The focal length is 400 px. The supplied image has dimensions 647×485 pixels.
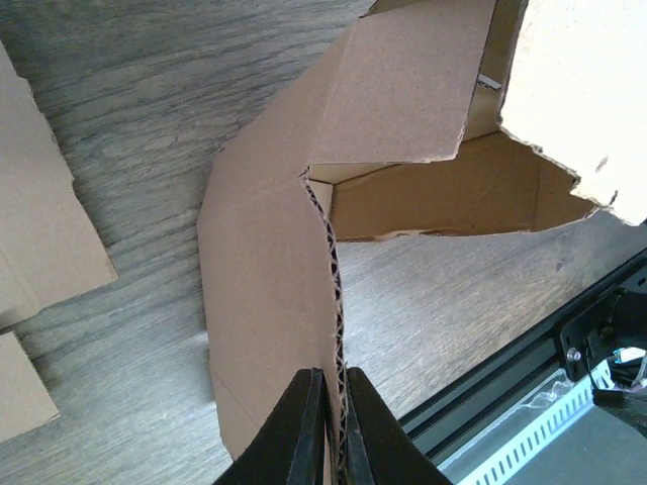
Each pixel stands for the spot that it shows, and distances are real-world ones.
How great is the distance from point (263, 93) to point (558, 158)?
25.8 centimetres

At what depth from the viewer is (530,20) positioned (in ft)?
0.203

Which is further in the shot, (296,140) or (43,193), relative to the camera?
(43,193)

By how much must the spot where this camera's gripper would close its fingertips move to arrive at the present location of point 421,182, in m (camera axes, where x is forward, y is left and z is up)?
(0.113, -0.048, 0.068)

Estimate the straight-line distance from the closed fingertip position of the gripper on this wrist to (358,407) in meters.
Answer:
0.026

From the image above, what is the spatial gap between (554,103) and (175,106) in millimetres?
258

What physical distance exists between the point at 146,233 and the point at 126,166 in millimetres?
46

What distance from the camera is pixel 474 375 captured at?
38.9 cm

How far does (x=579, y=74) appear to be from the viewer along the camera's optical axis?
0.068 meters

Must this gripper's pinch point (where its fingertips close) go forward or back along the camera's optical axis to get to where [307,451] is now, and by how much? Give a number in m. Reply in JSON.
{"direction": "back", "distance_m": 0.032}

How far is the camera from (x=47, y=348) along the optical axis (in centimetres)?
24.3

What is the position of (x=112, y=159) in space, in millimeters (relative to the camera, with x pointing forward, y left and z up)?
(255, 139, 56)

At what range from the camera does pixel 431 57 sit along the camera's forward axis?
83 millimetres

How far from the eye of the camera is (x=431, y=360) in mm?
367

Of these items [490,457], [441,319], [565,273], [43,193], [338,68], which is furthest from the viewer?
[565,273]

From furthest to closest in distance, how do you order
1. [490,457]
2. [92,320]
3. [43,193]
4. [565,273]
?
[565,273] > [490,457] > [92,320] > [43,193]

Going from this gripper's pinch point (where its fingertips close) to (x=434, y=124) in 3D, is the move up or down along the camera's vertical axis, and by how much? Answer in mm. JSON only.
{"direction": "up", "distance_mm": 58}

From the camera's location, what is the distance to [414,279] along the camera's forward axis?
356 mm

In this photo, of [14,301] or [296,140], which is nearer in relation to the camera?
[296,140]

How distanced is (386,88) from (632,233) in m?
0.546

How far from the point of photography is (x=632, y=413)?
139 mm

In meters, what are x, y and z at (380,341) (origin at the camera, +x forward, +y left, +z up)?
(0.344, -0.046, -0.082)

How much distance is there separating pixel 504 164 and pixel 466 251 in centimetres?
21.9

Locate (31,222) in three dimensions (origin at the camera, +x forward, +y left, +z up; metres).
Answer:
(0.225, 0.170, 0.013)

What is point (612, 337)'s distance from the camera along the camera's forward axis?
449 millimetres

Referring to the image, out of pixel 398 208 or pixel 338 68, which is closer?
pixel 338 68

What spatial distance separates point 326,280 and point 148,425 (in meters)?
0.250
